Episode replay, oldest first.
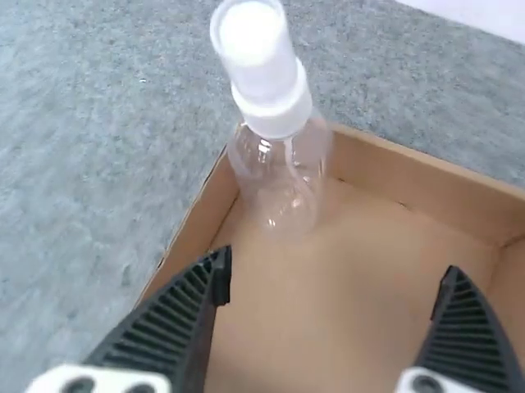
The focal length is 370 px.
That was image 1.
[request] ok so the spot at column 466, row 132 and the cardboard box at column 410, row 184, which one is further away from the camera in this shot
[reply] spot at column 466, row 132
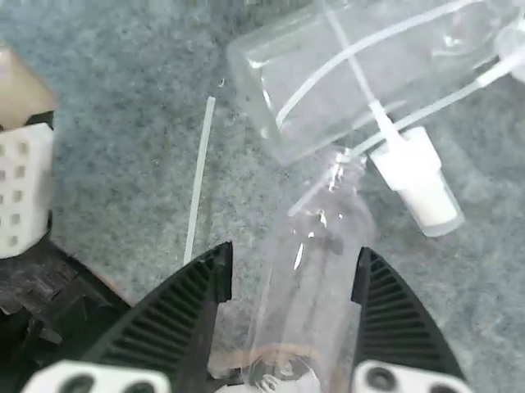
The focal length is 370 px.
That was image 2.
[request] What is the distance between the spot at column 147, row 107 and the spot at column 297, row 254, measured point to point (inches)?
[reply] 4
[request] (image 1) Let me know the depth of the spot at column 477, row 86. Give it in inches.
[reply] 10
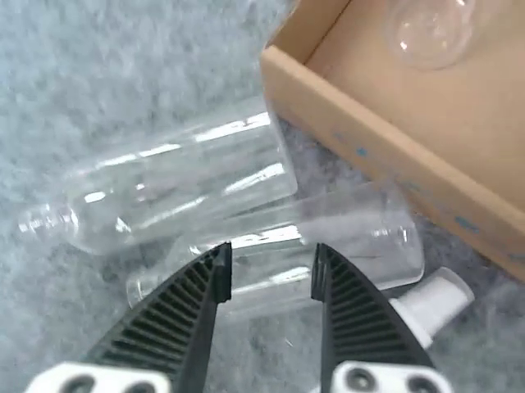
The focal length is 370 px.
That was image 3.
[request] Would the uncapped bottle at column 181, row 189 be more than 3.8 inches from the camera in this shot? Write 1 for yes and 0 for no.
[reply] 1
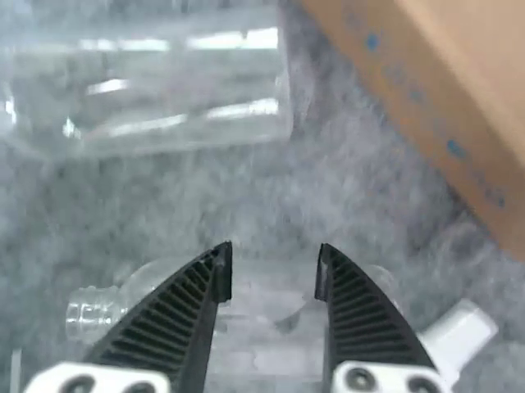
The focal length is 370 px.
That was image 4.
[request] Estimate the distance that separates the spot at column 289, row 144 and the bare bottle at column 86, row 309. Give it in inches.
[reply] 4
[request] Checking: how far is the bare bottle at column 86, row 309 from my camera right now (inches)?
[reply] 6
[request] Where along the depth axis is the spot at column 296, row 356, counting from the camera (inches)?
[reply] 6
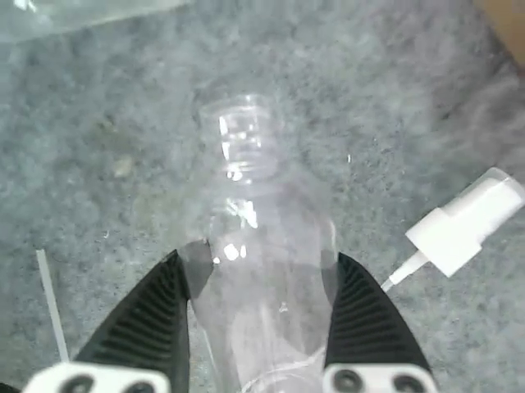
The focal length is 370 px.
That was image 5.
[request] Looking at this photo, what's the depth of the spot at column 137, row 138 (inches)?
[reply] 6
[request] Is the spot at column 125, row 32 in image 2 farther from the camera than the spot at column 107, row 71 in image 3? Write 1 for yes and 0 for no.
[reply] 0
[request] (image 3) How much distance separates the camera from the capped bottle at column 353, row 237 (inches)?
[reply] 7
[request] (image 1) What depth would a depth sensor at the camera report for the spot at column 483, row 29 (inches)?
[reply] 11
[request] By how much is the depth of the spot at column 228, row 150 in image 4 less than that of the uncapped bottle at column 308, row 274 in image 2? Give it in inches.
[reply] 1
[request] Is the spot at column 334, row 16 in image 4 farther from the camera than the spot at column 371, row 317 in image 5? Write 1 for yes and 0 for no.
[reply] 1
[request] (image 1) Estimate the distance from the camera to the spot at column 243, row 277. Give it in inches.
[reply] 8
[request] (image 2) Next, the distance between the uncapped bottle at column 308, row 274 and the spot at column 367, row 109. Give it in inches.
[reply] 3
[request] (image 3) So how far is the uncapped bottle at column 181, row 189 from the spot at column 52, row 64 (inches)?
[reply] 4
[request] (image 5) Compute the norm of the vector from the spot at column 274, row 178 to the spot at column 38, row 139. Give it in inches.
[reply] 4
